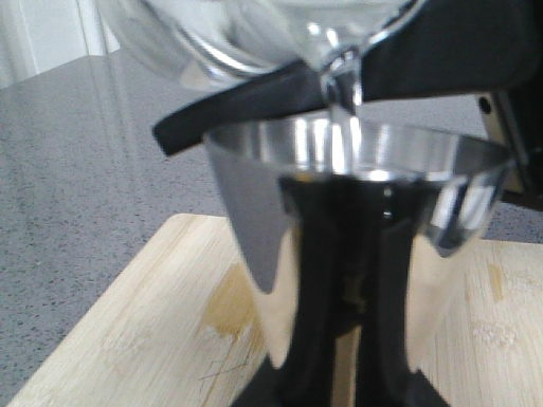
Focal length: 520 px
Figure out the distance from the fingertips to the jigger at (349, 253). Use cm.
6.3
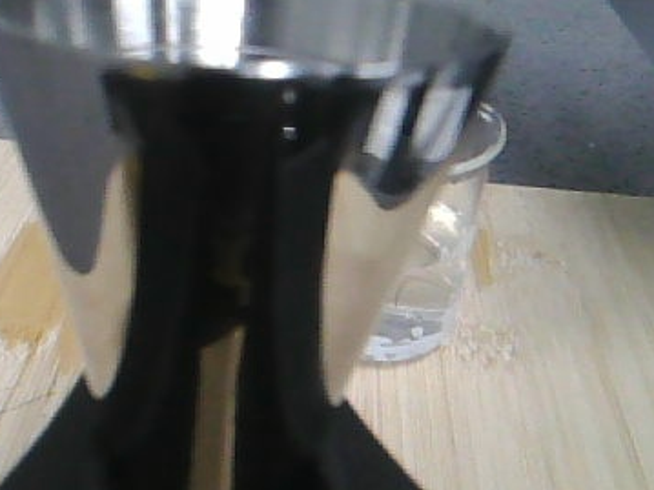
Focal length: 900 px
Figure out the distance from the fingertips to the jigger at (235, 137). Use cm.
6.8
